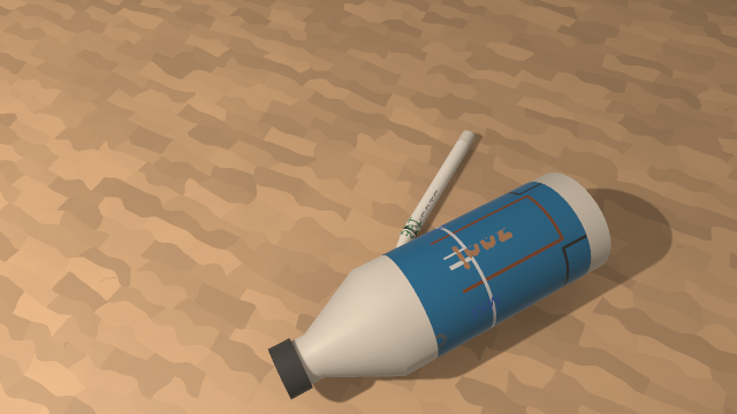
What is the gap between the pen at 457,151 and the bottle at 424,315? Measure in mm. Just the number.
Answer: 16
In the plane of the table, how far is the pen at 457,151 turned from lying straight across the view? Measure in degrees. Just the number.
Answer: 60
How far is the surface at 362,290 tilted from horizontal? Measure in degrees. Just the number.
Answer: 32
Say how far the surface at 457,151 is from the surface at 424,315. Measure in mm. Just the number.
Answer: 161
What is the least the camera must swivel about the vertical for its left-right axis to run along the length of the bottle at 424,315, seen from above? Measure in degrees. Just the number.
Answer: 28
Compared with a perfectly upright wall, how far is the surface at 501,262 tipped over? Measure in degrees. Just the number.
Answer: 67
